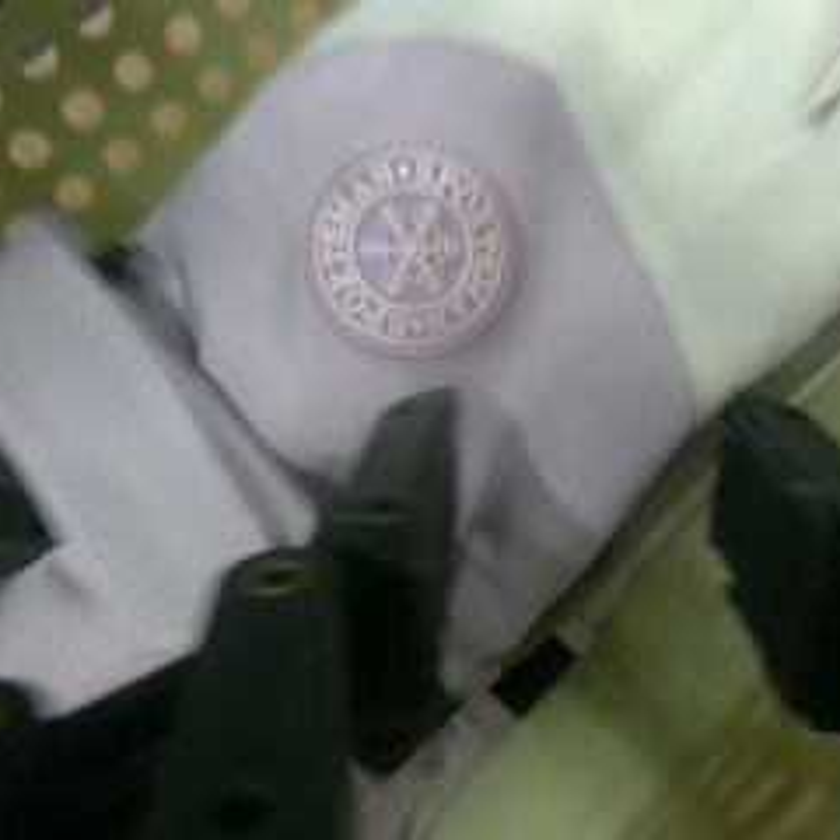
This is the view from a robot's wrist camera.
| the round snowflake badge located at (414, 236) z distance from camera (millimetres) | 92 |
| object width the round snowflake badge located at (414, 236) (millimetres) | 24 |
